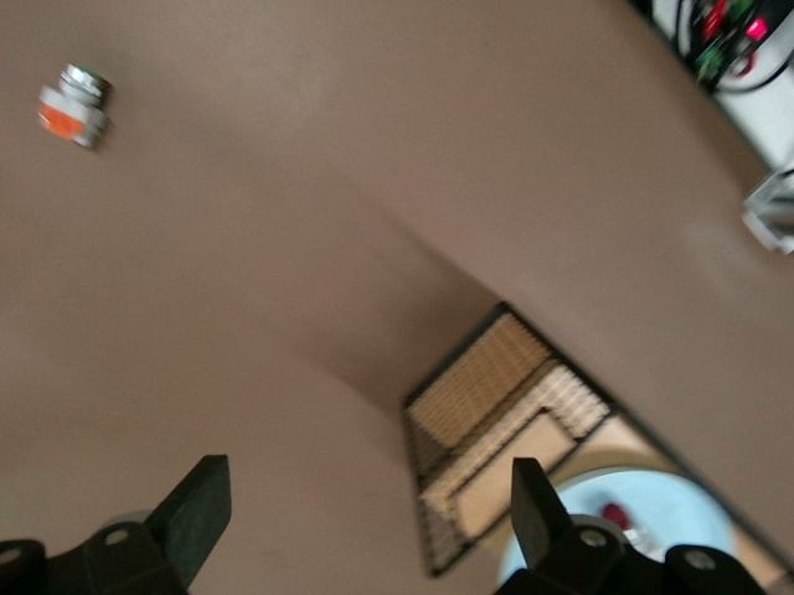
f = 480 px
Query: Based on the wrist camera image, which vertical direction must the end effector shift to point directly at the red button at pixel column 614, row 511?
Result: down
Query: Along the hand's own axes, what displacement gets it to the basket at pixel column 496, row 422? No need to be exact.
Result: right by 82 mm, then down by 45 mm, then forward by 196 mm
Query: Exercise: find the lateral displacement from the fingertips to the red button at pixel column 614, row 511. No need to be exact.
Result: right by 182 mm
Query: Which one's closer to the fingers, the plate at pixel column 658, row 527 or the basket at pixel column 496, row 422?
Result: the basket
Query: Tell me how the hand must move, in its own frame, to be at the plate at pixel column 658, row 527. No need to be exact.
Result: right by 222 mm, then down by 143 mm, then forward by 217 mm
